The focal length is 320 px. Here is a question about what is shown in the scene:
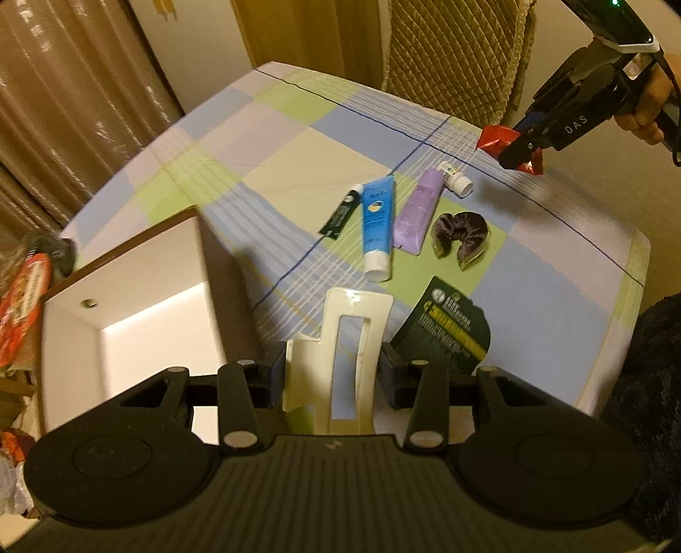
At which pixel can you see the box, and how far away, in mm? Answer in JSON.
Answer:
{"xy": [128, 322], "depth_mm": 346}

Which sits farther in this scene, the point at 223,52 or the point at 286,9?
the point at 223,52

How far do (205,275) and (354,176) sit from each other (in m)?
0.252

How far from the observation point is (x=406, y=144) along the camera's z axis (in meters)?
0.424

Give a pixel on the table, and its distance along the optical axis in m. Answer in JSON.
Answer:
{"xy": [552, 307], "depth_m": 0.288}

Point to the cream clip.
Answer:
(340, 353)

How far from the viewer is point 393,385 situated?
10.6 cm

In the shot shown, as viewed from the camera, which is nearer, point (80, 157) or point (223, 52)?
point (223, 52)

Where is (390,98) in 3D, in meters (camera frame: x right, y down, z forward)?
(0.094, -0.306, 0.487)

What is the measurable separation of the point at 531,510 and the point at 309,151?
0.466 m

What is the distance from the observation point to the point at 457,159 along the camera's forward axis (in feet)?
1.310

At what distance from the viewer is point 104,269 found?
265 mm

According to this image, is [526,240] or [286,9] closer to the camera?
[526,240]

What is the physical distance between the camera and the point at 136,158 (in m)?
0.517

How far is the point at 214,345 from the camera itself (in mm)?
320

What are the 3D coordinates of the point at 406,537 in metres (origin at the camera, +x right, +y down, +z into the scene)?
(0.011, 0.041, 0.036)

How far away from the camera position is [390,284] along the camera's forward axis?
328 mm

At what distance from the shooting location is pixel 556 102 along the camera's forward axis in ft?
0.692

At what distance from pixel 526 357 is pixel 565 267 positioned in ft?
0.416

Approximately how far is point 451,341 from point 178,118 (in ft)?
5.064
